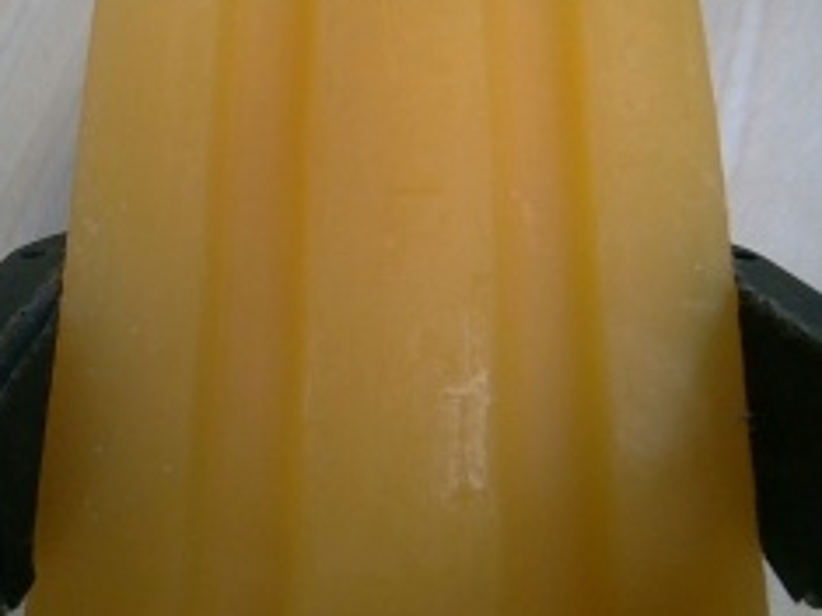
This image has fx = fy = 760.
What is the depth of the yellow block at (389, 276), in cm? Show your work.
Physical span ≈ 6.7 cm
Edges: (68, 276), (729, 276)
Span in the image = 729 − 68 = 661 px
Depth = focal length × physical span ÷ span in the image = 760 × 6.7 ÷ 661 = 7.7 cm
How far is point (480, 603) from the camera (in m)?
0.068
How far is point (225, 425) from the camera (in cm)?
7.3
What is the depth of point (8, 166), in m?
0.132
